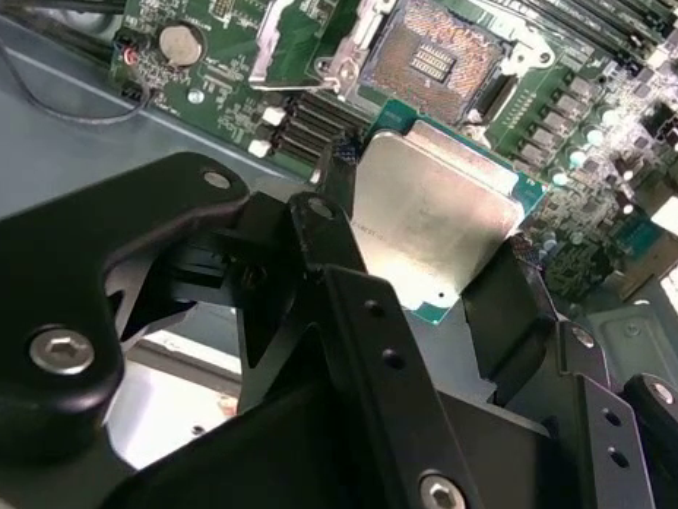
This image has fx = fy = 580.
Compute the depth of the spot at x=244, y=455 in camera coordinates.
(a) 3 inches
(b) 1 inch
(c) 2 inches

a

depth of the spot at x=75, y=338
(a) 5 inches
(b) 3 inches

b

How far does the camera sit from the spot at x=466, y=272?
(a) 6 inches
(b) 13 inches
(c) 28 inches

a

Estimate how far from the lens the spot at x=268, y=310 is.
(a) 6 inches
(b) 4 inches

b

